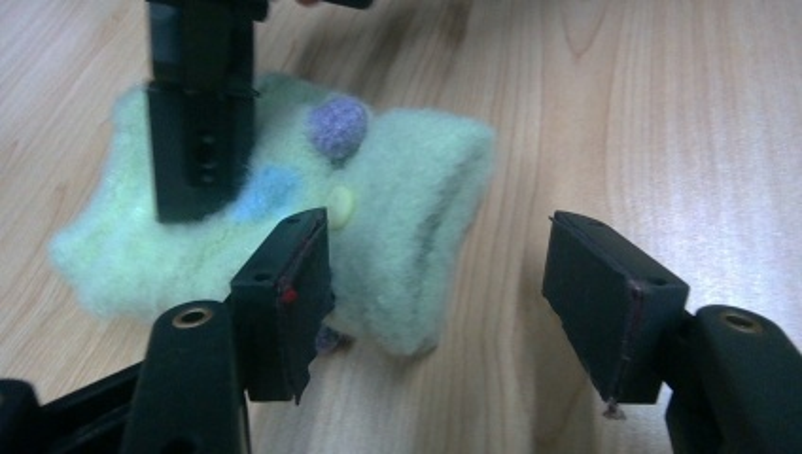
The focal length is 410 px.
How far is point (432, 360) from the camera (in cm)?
11.1
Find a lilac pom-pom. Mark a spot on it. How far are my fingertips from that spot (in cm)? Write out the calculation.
Where the fingertips would meet: pixel (436, 254), depth ≈ 11.4 cm
Lilac pom-pom: pixel (337, 118), depth ≈ 12.2 cm
Forward = object depth − fingertip depth = 12.2 − 11.4 = 0.8 cm
Right of the fingertips ≈ -2.8 cm
Down from the fingertips ≈ -4.0 cm
Distance = √(forward² + right² + down²) = √(0.8² + (-2.8)² + (-4.0)²) = 4.9 cm
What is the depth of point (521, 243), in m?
0.120
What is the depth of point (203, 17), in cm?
8.3
